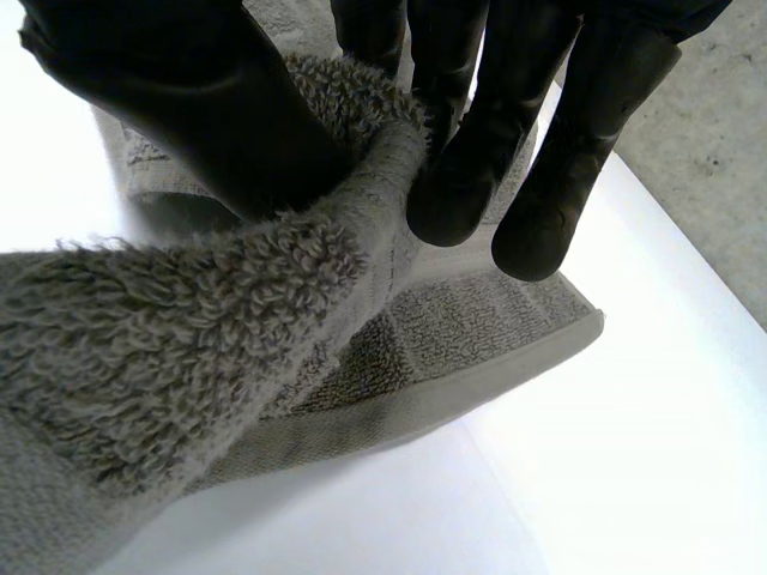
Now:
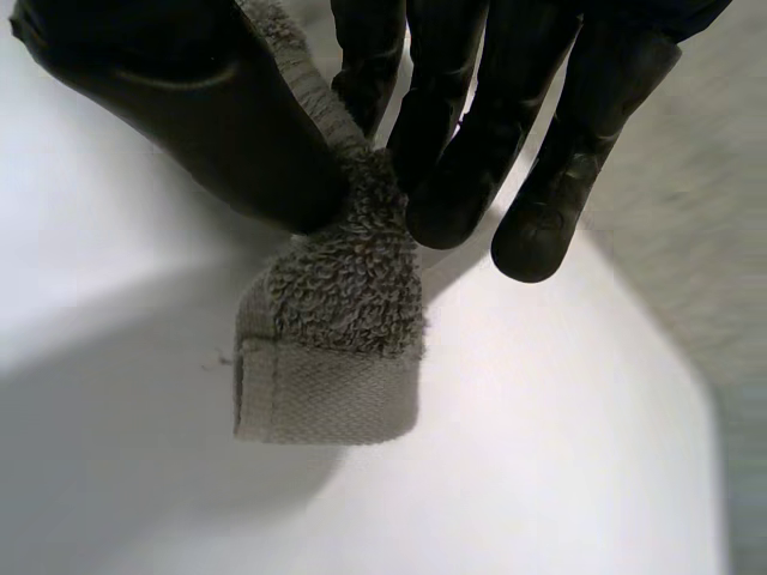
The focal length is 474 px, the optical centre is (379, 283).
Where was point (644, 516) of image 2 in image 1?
out of view
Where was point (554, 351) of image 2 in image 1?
[728, 449]
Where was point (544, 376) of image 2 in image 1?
[720, 477]
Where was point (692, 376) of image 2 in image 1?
out of view
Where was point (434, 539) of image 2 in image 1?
out of view
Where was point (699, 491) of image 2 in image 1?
out of view
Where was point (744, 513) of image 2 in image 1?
out of view
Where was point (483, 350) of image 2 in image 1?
[653, 441]
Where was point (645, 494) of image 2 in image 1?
out of view
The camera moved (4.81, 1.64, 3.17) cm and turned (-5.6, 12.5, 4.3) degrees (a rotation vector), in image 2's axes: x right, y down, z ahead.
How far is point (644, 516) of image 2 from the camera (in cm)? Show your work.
Match in image 1: out of view, so can't triangulate
Depth by eye ~ 36.0 cm
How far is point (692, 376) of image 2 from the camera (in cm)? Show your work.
Match in image 1: out of view, so can't triangulate
Depth by eye ~ 60.0 cm
